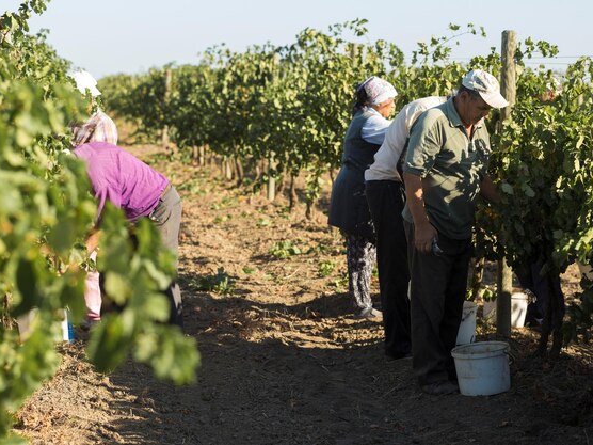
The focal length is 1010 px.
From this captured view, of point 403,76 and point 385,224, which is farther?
point 403,76

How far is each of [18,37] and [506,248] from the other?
9.30 ft

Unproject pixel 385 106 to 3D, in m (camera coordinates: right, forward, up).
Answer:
(0.56, 6.40, 0.73)

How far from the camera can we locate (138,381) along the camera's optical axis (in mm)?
5409

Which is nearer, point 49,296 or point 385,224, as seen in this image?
point 49,296

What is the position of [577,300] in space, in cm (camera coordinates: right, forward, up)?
(203, 730, -56)

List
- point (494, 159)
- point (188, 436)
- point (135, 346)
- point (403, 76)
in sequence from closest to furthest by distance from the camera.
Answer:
point (135, 346) → point (188, 436) → point (494, 159) → point (403, 76)

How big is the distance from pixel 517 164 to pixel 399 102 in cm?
245

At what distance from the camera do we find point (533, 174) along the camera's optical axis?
17.1ft

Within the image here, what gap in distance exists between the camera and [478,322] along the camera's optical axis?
6.44 metres

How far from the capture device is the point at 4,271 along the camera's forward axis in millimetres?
2113

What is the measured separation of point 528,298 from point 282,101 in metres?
6.51

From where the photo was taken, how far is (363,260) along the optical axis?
275 inches

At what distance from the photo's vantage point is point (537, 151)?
5.28m

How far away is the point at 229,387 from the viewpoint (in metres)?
5.57

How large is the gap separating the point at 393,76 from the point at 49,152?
16.7ft

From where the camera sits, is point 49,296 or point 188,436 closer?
point 49,296

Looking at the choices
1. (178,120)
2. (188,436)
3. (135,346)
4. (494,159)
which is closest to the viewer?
(135,346)

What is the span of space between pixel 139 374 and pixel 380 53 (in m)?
5.54

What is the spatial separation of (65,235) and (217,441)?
300 cm

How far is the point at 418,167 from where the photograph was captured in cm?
491

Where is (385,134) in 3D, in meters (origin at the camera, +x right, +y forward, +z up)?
(0.52, 5.88, 0.51)

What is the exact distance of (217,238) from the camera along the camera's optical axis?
11343mm
